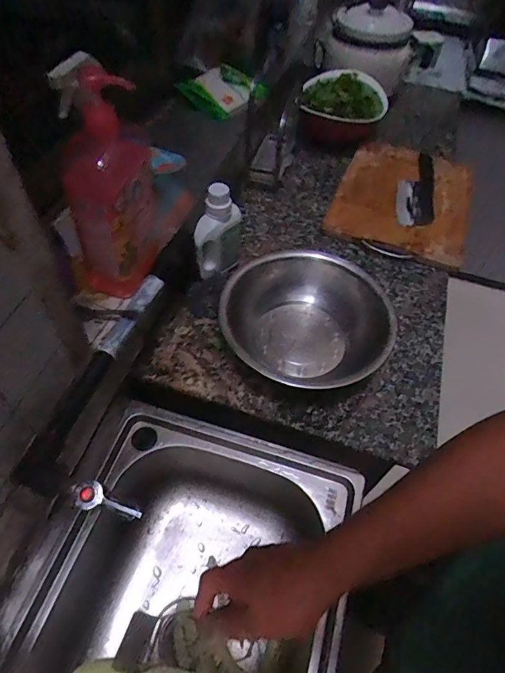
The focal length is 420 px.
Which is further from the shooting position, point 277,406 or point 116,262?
point 277,406

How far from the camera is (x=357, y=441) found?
2.080 ft

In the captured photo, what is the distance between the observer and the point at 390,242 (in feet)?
2.82

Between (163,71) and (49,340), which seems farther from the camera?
(163,71)

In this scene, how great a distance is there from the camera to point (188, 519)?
0.72 m

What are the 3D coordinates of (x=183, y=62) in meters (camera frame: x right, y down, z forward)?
(-0.155, -0.616, 0.949)

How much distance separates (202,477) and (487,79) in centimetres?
149.3

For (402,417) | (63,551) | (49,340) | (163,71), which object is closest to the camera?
(49,340)

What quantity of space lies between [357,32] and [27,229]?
3.879 ft

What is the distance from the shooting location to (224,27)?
0.94 meters

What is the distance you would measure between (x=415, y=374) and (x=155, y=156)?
1.860 feet

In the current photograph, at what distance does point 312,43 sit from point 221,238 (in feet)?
3.03

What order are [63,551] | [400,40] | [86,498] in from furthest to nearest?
[400,40] > [63,551] > [86,498]

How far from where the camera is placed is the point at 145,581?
0.67 m

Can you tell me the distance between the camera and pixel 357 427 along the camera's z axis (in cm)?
64.5

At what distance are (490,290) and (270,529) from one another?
1575 mm

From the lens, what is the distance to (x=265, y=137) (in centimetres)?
97.4

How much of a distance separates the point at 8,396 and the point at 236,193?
26.99 inches

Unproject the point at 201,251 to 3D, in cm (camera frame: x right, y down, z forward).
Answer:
(-9.0, -14.9, 74.3)

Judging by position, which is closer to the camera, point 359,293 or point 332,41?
point 359,293

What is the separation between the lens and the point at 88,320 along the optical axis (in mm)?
594

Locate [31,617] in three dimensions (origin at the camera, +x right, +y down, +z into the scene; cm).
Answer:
(-26.6, 33.9, 50.9)

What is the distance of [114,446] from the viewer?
2.067 ft
